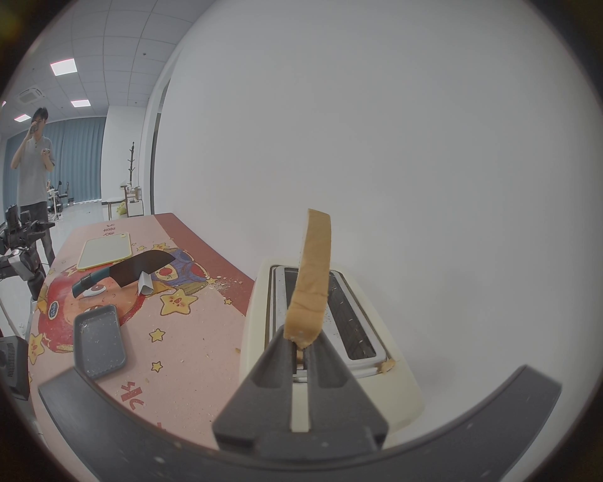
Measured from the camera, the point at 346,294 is nineteen centimetres away.
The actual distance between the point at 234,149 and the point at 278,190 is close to twenty-one centimetres.
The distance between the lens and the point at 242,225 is forty-one centimetres.
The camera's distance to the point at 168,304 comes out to twenty-eight centimetres.
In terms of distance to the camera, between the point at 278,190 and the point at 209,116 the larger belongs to the point at 209,116.
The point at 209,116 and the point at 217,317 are sixty-three centimetres apart.
